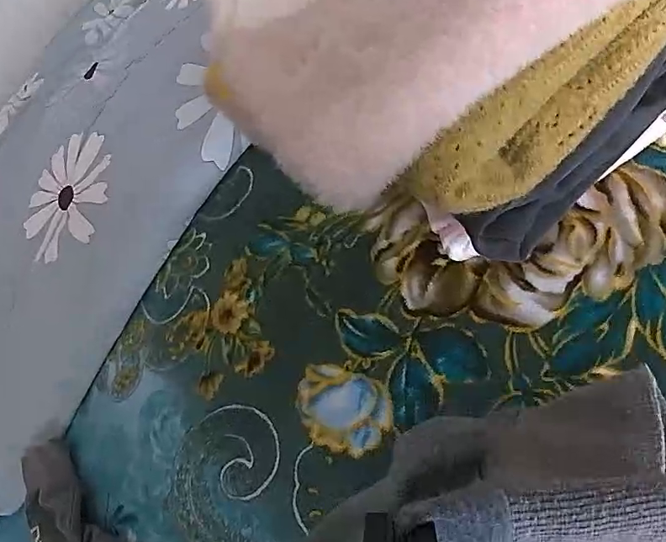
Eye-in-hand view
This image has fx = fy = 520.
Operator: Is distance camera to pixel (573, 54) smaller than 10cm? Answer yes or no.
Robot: No.
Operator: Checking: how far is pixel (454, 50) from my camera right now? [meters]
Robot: 0.209m.
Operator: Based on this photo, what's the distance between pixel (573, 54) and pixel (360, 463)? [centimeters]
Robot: 29.9cm.
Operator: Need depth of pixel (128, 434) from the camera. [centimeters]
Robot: 48.9cm.
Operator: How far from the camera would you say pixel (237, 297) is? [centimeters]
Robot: 46.8cm.
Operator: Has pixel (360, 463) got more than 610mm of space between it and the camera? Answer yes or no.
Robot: No.
